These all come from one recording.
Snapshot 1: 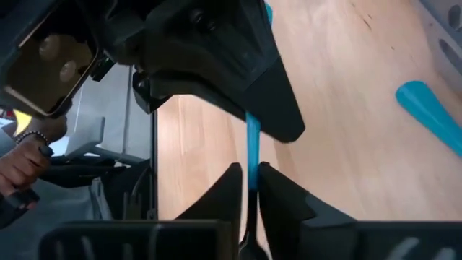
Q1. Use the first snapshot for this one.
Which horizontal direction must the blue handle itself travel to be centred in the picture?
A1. left

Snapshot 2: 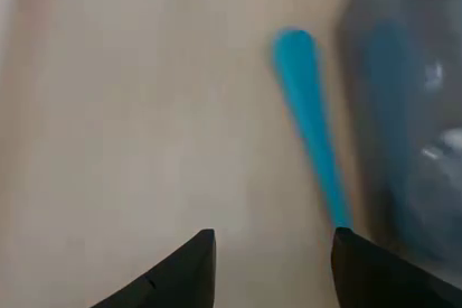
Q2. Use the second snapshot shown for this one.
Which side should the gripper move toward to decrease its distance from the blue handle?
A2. right

